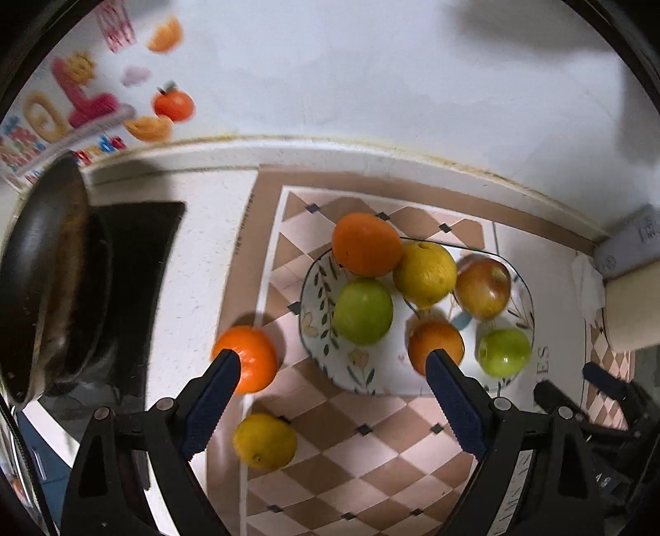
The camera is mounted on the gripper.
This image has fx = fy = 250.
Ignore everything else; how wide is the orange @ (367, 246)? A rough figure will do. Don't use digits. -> six centimetres
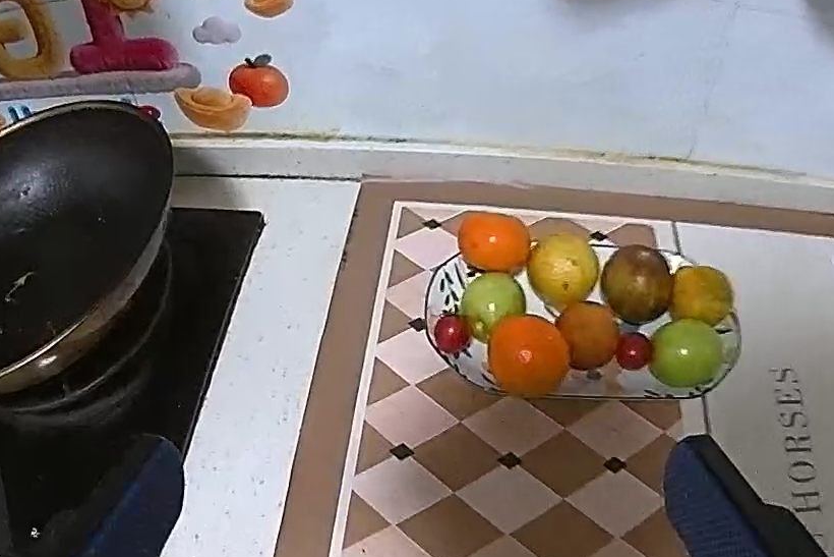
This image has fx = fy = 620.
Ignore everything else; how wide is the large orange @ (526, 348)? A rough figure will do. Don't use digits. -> six centimetres
